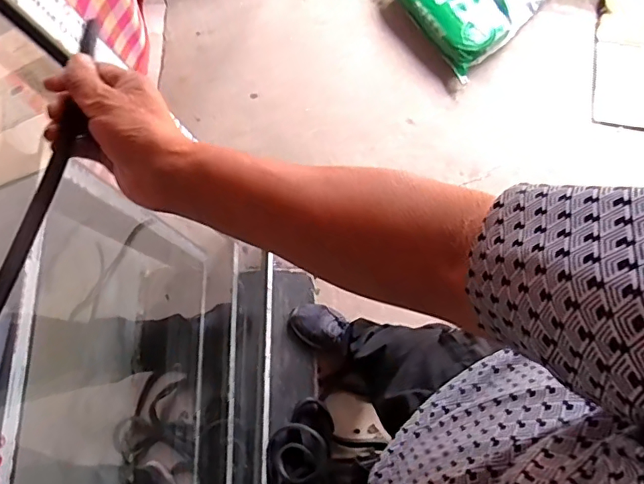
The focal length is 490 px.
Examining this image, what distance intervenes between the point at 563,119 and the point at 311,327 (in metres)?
1.100

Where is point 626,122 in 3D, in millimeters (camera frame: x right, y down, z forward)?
(989, -401, 1725)

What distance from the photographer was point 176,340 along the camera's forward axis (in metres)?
1.377

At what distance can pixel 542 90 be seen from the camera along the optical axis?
5.484 ft

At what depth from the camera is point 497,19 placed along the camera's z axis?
1.556 metres

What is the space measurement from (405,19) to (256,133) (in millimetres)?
626

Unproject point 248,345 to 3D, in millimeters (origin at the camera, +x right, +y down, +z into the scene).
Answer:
(-209, 277, 1321)

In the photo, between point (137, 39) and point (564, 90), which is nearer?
point (137, 39)

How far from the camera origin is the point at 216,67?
1.488 metres

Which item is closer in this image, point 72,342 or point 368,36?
point 72,342

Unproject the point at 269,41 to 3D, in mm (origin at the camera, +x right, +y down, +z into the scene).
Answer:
(-183, -666, 1560)

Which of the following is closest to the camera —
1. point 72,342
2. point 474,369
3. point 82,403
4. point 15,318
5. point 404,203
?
point 404,203

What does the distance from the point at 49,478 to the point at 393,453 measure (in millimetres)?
946

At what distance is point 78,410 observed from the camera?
138.6 centimetres

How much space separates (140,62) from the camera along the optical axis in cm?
140.9

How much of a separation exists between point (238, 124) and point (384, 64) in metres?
0.526

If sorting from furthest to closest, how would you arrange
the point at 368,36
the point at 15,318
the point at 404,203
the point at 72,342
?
the point at 368,36
the point at 72,342
the point at 15,318
the point at 404,203

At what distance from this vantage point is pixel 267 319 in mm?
1354

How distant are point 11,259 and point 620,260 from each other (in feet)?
1.211

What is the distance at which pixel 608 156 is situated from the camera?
1715 millimetres

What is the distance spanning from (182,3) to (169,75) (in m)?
0.286

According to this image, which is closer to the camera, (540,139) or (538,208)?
(538,208)

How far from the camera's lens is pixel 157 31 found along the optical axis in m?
1.492
